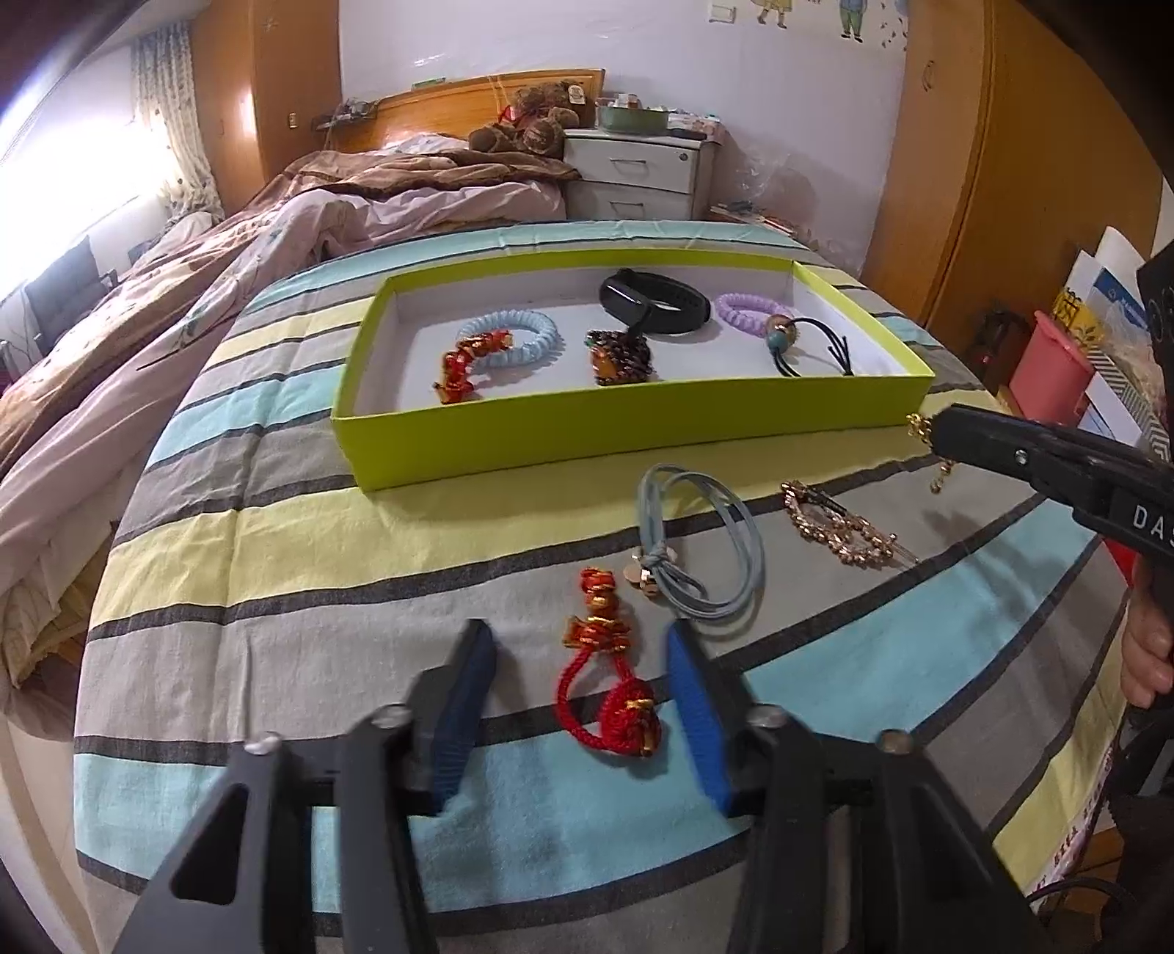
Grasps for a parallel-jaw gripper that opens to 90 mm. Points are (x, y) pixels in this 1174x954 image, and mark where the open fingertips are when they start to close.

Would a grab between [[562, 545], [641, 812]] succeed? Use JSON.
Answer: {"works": true}

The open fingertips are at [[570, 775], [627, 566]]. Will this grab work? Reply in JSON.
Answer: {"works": false, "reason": "blocked"}

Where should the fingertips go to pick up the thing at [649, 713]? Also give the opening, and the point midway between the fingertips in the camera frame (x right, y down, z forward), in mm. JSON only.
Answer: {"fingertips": [[566, 536], [647, 820]], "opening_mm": 87, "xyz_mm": [5, 40, 116]}

